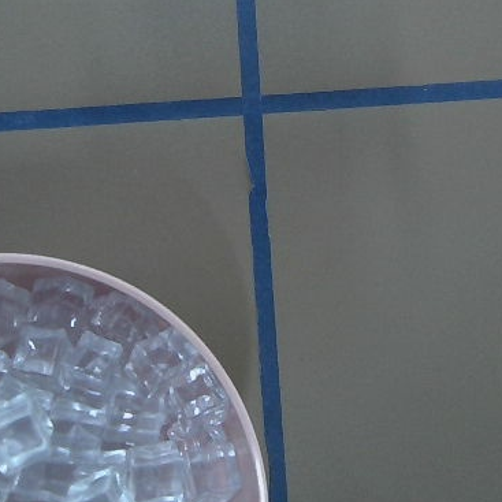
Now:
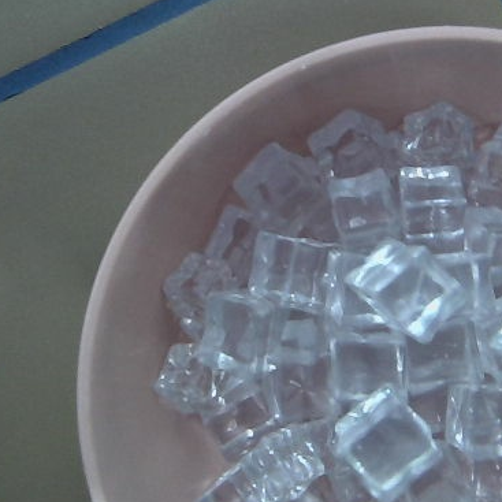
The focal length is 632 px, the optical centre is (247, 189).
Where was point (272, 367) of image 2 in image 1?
out of view
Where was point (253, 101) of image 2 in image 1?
out of view
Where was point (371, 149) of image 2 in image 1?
[72, 308]
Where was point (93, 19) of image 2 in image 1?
out of view
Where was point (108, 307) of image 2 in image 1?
out of view
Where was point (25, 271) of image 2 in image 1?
out of view
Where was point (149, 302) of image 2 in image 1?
out of view
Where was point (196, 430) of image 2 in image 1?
out of view
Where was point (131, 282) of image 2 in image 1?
out of view
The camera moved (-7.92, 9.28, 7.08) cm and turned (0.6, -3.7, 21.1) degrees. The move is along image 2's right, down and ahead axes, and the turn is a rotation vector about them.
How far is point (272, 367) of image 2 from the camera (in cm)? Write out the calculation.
Same point in image 1: out of view, so can't triangulate
Depth by eye ≈ 21.4 cm
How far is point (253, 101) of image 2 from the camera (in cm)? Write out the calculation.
Same point in image 1: out of view, so can't triangulate
Depth by eye ≈ 17.7 cm
